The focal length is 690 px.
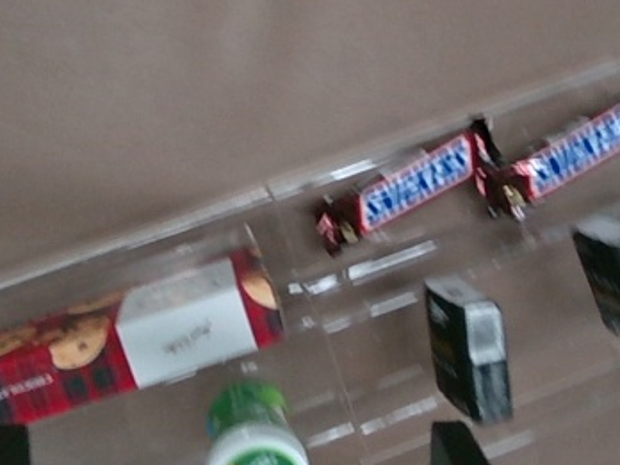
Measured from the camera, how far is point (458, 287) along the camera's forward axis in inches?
16.92

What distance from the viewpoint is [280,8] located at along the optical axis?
1.582ft

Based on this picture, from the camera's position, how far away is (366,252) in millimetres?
517

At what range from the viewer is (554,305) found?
552mm

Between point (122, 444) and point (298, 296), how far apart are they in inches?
6.69

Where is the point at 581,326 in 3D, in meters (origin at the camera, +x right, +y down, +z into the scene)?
(0.215, 0.074, 0.559)

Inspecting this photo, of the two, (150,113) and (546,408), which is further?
(546,408)

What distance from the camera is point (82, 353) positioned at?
0.40 m

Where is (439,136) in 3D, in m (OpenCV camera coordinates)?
(0.095, -0.072, 0.512)

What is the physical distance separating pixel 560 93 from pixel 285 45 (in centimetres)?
21.2

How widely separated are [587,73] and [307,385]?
0.32m

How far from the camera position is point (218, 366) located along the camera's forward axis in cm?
50.6

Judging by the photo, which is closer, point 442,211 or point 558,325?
point 442,211

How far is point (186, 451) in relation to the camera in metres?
0.52

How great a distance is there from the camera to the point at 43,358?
1.287 ft

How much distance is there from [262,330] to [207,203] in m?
0.12

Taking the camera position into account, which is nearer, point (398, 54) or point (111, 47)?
point (111, 47)
